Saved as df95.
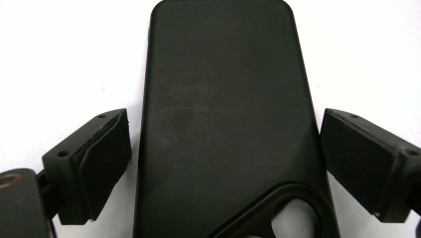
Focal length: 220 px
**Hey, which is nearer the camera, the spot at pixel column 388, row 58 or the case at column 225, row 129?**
case at column 225, row 129

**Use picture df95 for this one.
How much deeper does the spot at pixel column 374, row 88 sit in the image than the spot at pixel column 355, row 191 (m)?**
0.043

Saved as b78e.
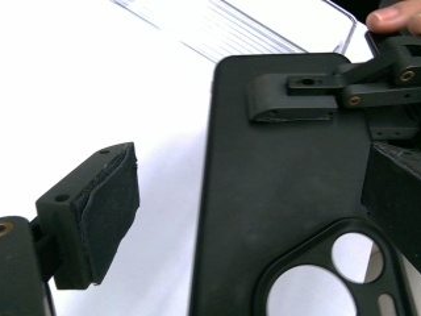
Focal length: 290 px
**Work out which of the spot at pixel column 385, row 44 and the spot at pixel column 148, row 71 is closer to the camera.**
spot at pixel column 385, row 44

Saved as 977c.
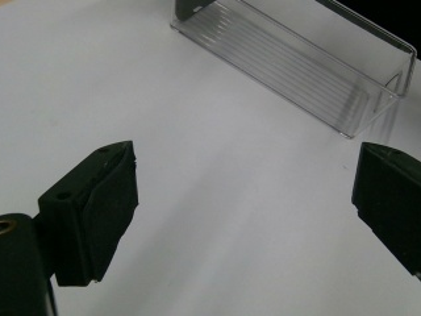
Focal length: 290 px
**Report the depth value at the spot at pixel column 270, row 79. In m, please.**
0.328

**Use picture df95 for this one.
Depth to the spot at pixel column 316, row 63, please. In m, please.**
0.118

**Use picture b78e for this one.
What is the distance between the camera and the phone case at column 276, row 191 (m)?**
0.112

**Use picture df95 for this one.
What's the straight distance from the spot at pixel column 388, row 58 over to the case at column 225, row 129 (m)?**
0.106

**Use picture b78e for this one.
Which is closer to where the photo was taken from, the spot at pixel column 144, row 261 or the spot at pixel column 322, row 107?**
spot at pixel column 322, row 107

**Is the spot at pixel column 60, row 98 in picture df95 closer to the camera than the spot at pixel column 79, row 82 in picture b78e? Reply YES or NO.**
YES.

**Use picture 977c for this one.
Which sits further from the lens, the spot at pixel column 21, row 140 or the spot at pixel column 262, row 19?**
spot at pixel column 262, row 19

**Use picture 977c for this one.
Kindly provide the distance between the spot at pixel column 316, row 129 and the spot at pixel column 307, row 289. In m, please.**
0.165

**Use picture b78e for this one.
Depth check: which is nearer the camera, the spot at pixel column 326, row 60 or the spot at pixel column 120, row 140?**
spot at pixel column 326, row 60

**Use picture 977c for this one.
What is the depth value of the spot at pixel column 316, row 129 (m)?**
0.306

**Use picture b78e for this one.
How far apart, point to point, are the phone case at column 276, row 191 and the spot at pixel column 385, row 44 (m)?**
0.077

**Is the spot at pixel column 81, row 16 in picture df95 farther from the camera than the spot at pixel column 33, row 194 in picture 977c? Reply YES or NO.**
NO.

